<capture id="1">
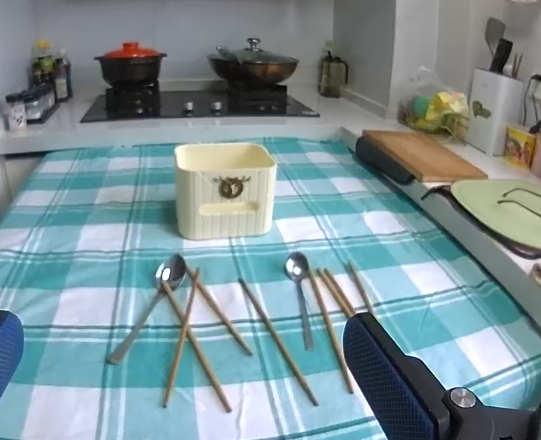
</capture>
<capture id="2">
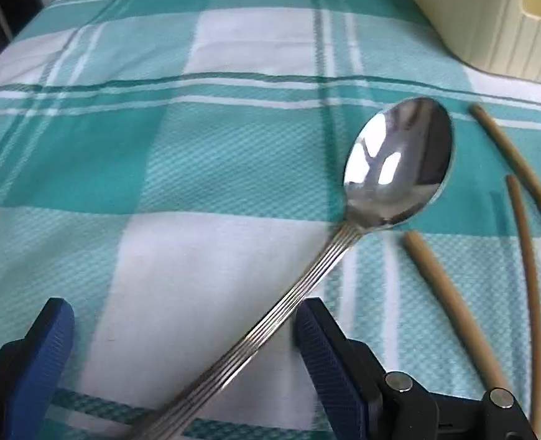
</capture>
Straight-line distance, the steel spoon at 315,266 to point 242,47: 0.15 m.
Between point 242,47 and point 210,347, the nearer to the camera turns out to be point 210,347.
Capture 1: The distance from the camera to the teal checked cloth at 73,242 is 0.57 m.
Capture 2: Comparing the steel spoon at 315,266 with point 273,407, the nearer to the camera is point 273,407.
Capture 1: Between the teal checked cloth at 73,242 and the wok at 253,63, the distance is 0.81 m.
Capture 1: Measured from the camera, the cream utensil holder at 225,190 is 0.59 m away.
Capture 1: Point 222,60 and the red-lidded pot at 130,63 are 0.29 m apart.
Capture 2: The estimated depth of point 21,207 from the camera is 0.15 m.
